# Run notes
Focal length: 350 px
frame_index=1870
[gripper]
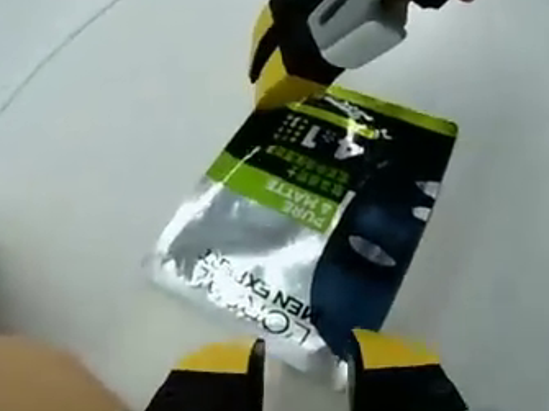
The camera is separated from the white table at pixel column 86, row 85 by 243 mm.
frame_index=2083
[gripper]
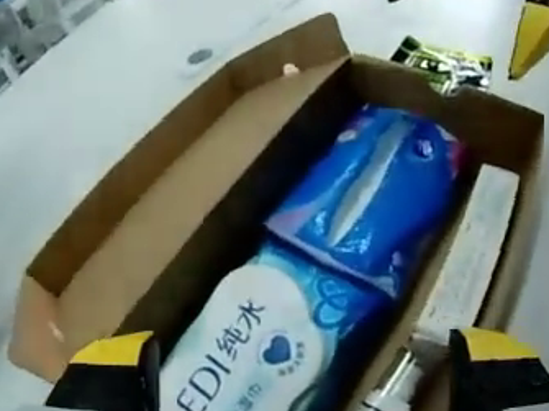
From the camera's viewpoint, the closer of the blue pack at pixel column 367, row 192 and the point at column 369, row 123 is the blue pack at pixel column 367, row 192.
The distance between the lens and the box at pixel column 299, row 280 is 188 mm.
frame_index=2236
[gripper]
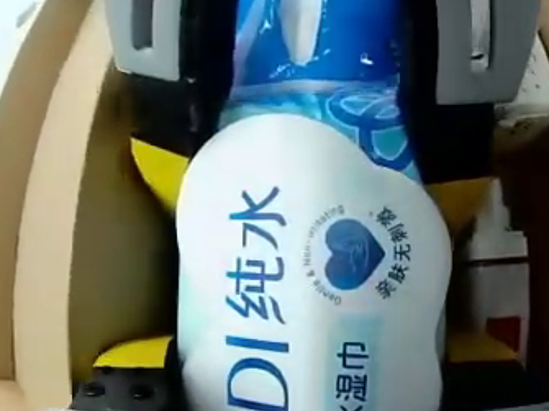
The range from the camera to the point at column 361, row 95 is 96 mm.
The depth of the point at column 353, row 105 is 94 mm.
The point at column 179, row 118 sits 91 mm from the camera.
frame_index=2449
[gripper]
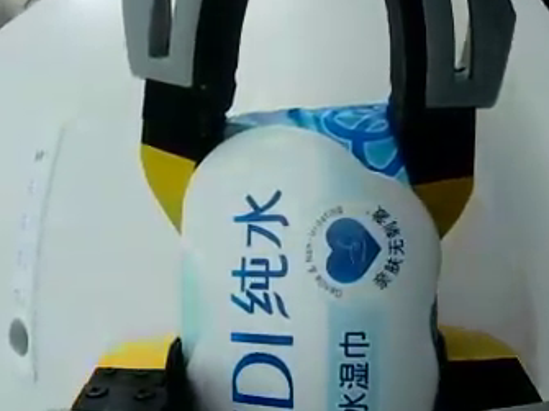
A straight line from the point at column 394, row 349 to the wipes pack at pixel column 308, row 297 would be 26 mm long.
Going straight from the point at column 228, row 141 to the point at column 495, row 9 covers 84 mm.
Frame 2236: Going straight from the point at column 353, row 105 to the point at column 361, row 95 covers 5 mm.
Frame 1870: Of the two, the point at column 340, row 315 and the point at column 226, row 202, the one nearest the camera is the point at column 340, row 315.
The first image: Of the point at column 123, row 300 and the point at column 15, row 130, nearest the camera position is the point at column 123, row 300.
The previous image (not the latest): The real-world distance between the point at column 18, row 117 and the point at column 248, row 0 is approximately 177 mm.
